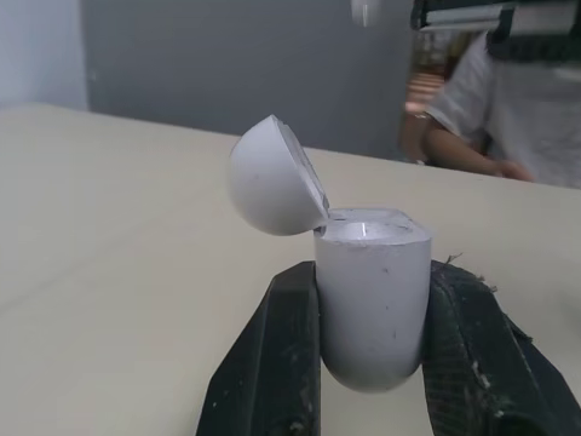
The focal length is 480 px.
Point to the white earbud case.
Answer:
(370, 298)

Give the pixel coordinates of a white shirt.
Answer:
[546, 128]

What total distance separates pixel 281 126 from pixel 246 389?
0.044 metres

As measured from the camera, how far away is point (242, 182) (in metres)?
0.082

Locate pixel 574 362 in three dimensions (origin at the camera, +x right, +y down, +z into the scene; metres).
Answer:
(0.153, 0.078, 0.244)

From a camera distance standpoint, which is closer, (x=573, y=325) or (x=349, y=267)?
(x=349, y=267)

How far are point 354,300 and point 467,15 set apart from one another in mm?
106

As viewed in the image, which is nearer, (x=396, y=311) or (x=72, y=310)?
(x=396, y=311)

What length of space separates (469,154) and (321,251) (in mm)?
919

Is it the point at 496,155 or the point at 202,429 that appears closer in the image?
the point at 202,429

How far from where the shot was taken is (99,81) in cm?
83.8

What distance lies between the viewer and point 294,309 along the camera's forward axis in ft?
0.240

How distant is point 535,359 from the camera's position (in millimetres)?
62

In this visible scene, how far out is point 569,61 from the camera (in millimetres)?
119

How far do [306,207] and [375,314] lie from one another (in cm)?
2.1

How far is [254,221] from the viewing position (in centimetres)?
8.5

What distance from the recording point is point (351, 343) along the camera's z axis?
7.7 cm

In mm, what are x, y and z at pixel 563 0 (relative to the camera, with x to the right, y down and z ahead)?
(66, -53, 113)

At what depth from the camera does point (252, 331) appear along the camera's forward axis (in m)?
0.071
